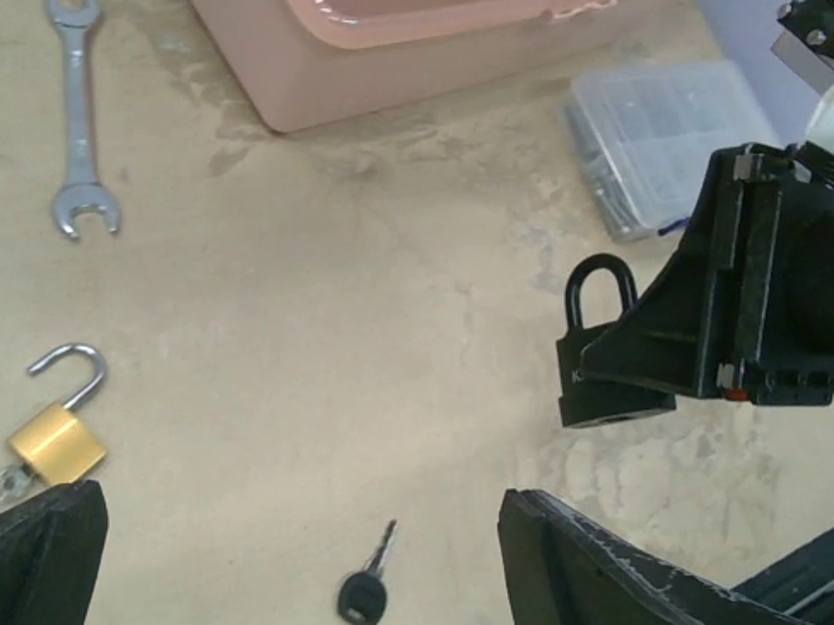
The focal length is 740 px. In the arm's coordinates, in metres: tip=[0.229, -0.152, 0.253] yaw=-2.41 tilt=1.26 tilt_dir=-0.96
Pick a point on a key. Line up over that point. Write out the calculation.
Key: pixel (363, 588)
Going straight down, the gripper lands at: (139, 609)
Gap right in the image ≈ 0.117 m
Gap up in the image ≈ 0.015 m
Image right, in the arm's axes = (cos(yaw), sin(yaw)) = (cos(-2.41), sin(-2.41)) = (-0.744, -0.668)
Image up, in the arm's axes = (-sin(yaw), cos(yaw)) = (0.668, -0.744)
Move = gap right × image right + gap up × image up = 0.117 × (-0.744, -0.668) + 0.015 × (0.668, -0.744) = (-0.077, -0.089) m
Target = tip + move = (0.229, -0.152) + (-0.077, -0.089) = (0.152, -0.241) m
Length of the move = √((-0.077)² + (-0.089)²) = 0.118 m
Lined up before moving (within 0.02 m)? 0.118 ≥ 0.02, so no
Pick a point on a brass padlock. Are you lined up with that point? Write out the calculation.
Brass padlock: pixel (57, 443)
Going straight down, the gripper lands at: (139, 609)
Gap right in the image ≈ -0.049 m
Gap up in the image ≈ 0.074 m
Image right, in the arm's axes = (cos(yaw), sin(yaw)) = (cos(-2.41), sin(-2.41)) = (-0.744, -0.668)
Image up, in the arm's axes = (-sin(yaw), cos(yaw)) = (0.668, -0.744)
Move = gap right × image right + gap up × image up = -0.049 × (-0.744, -0.668) + 0.074 × (0.668, -0.744) = (0.086, -0.022) m
Target = tip + move = (0.229, -0.152) + (0.086, -0.022) = (0.315, -0.174) m
Length of the move = √(0.086² + (-0.022)²) = 0.089 m
Lined up (within 0.02 m)? 0.089 ≥ 0.02, so no
